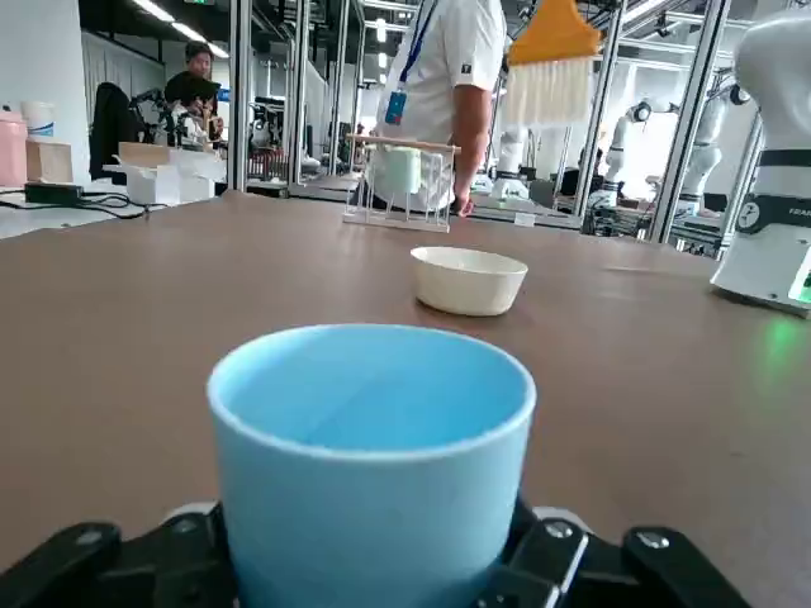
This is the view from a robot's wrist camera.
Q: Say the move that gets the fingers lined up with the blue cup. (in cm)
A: Left by 0.1 cm / up by 1.6 cm
